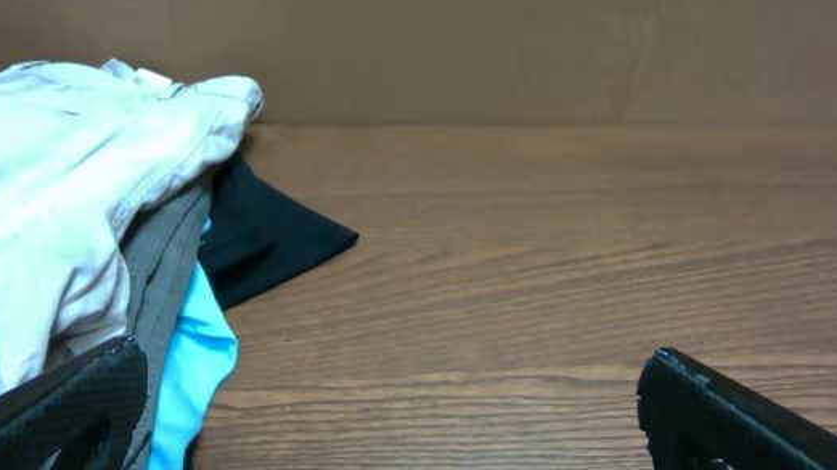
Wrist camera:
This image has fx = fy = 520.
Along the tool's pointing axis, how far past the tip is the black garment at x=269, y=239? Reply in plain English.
Approx. 10.5in.

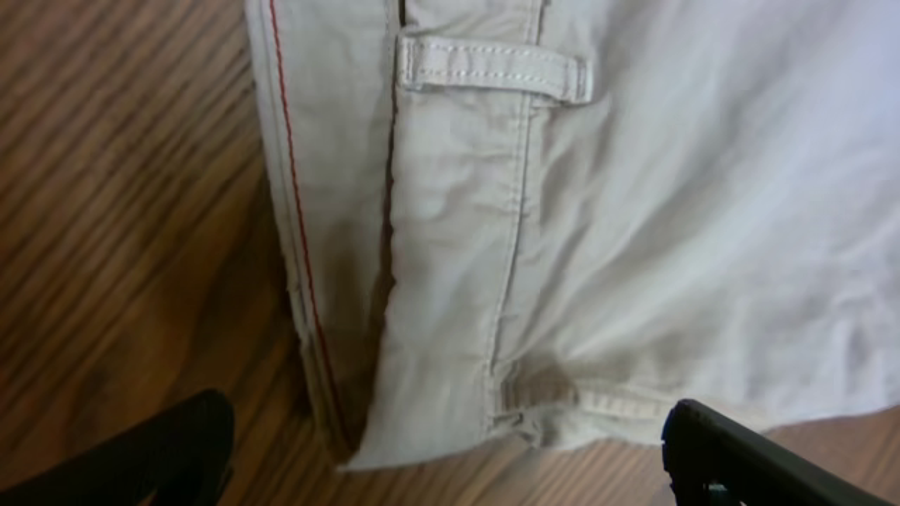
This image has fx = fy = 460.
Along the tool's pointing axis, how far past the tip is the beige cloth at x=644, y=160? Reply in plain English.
Approx. 2.6in.

